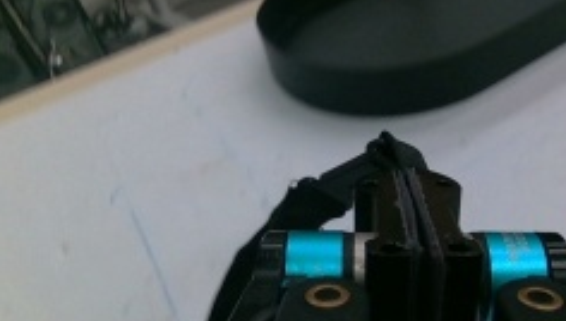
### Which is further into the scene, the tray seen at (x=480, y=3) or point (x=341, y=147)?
tray seen at (x=480, y=3)

